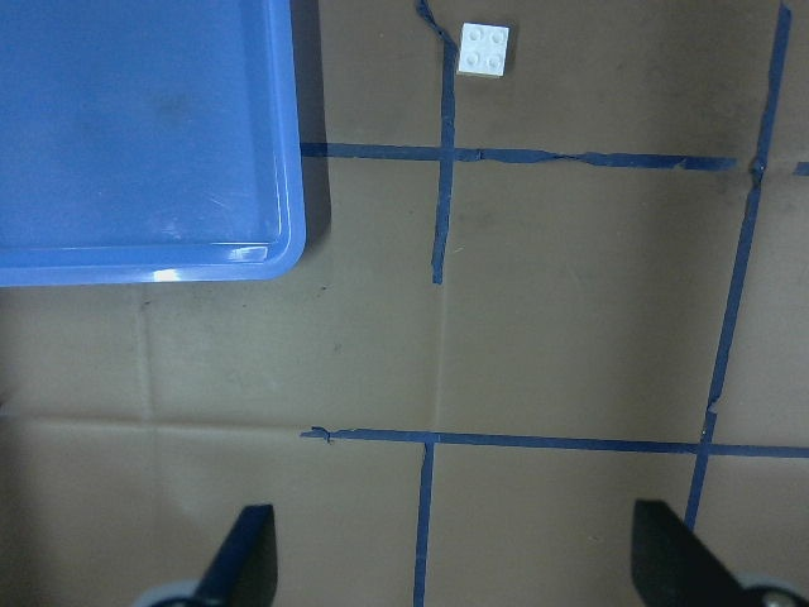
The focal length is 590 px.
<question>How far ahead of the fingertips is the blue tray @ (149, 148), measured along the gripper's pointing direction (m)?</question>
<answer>0.312 meters.</answer>
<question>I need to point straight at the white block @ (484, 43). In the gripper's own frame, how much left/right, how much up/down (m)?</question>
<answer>0.042 meters to the right / 0.210 meters up.</answer>
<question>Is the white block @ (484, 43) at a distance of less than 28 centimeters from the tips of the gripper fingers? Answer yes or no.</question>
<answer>No.</answer>
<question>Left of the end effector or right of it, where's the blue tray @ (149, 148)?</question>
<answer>Left.</answer>
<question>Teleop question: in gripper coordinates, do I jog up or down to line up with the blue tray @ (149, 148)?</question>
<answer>Up.</answer>
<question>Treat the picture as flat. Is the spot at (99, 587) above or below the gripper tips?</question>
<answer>Below.</answer>
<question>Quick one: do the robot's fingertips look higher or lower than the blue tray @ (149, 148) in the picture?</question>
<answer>Lower.</answer>
